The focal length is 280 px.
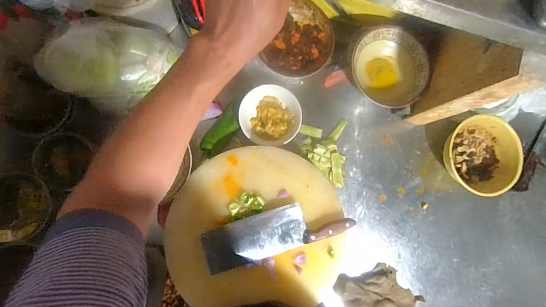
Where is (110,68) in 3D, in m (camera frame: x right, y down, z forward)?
(-0.307, -0.161, 0.528)

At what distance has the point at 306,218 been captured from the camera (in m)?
0.63

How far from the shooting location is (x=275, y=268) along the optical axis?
62.0 cm

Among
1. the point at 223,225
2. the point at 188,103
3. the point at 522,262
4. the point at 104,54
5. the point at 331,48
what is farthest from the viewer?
the point at 522,262

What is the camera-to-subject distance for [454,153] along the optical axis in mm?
771

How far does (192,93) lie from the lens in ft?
1.08

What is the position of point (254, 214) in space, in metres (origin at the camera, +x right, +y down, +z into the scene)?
(-0.042, 0.136, 0.626)

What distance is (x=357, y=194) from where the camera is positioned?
0.73m

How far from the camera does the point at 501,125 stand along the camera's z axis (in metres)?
0.72

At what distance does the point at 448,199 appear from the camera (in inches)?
29.99

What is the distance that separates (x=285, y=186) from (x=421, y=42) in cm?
47.3

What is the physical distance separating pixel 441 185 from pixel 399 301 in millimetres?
324

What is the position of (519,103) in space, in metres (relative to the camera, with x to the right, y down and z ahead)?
(0.678, -0.138, 0.768)

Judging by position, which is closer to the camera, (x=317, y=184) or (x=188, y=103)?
(x=188, y=103)

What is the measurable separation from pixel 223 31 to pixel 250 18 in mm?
34

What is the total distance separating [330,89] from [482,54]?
1.058 feet

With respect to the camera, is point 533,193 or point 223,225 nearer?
point 223,225

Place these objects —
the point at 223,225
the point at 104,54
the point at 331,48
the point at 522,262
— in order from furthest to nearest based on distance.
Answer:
the point at 522,262, the point at 331,48, the point at 223,225, the point at 104,54

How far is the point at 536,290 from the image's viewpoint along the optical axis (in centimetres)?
76.7

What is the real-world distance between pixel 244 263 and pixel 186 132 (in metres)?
0.37

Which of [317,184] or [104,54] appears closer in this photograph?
[104,54]

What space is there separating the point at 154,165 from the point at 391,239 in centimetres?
63.9

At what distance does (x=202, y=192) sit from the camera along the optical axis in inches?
23.83
